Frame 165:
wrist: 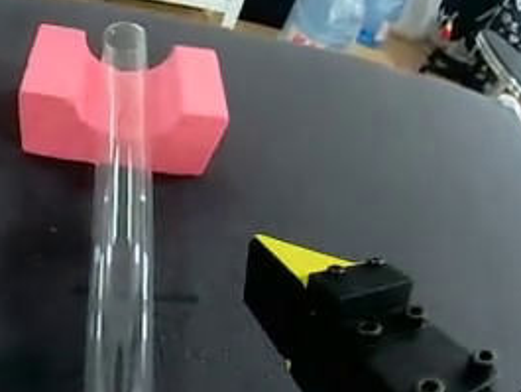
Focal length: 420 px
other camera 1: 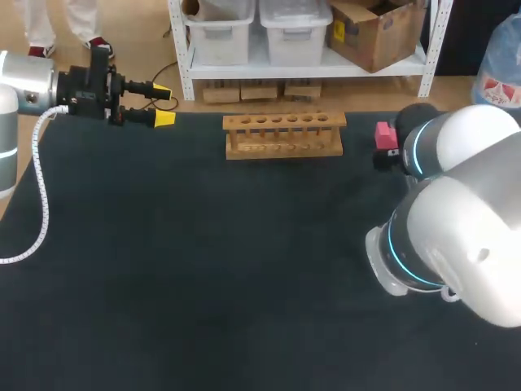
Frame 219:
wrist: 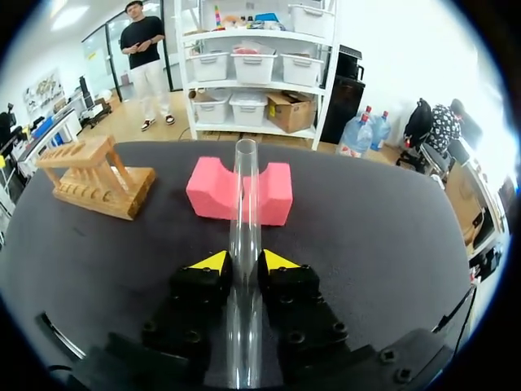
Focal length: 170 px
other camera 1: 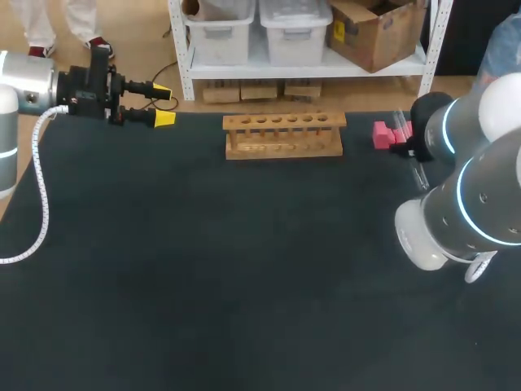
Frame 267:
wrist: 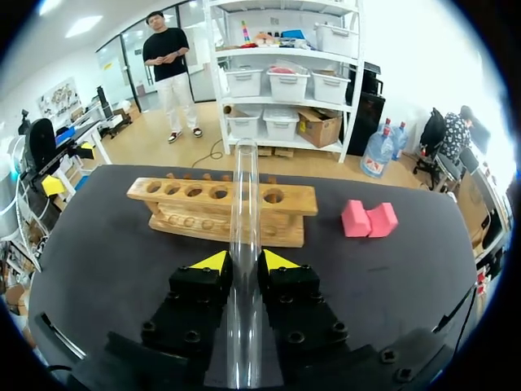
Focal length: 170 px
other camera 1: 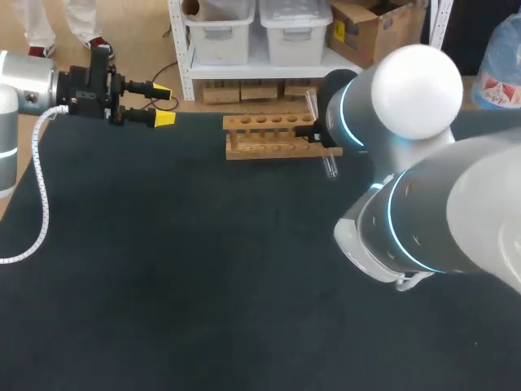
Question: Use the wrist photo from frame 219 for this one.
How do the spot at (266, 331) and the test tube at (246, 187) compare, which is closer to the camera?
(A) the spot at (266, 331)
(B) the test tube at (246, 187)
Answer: A

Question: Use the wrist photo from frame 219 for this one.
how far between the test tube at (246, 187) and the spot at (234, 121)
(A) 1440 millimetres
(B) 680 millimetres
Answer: A

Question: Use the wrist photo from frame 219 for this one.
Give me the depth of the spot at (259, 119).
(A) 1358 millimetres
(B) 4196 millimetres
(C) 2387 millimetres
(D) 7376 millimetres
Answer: A

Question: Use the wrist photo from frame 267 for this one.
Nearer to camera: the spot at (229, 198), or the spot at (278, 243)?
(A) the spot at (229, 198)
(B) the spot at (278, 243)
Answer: A

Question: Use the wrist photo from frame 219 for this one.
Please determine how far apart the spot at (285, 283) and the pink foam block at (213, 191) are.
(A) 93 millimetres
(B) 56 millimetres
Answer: A

